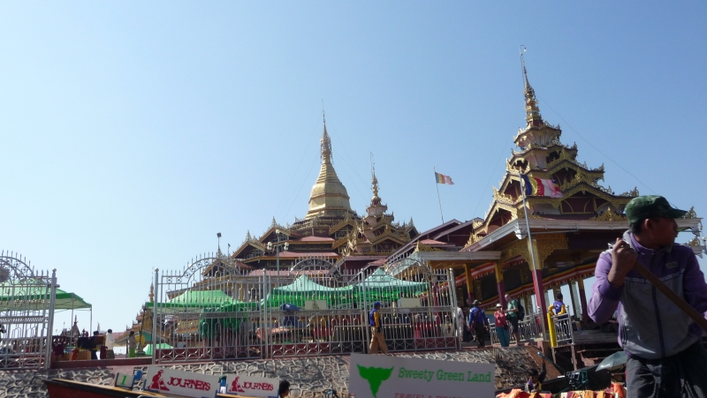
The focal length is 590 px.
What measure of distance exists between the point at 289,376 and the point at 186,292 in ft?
9.63

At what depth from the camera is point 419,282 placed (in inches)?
576

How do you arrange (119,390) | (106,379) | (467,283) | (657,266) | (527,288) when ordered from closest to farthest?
(657,266), (119,390), (106,379), (467,283), (527,288)

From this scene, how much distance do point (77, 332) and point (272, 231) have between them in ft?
73.3

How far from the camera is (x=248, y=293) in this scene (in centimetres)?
1458

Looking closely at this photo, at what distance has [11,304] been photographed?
1138 centimetres

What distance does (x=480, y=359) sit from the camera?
512 inches

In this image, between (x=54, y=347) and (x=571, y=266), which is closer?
(x=54, y=347)

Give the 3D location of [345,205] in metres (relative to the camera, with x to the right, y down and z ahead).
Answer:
(-0.70, 0.52, 49.72)

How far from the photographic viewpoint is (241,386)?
27.7 feet

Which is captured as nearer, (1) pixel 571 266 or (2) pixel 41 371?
(2) pixel 41 371

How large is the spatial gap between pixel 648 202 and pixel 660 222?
0.37ft

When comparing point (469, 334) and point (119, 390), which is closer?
point (119, 390)

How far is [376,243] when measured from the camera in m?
35.4

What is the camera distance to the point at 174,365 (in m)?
11.5

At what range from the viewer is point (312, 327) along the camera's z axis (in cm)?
1377

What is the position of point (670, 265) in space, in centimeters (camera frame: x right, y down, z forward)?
(155, 32, 290)

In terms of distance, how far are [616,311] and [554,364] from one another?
38.5 feet

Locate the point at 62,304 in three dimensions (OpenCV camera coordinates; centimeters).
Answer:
(-882, 321, 1798)

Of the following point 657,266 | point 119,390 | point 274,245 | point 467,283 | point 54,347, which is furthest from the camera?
point 274,245

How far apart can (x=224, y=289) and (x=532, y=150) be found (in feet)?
42.3

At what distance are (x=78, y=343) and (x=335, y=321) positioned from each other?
748 cm

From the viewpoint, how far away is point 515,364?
13273 mm
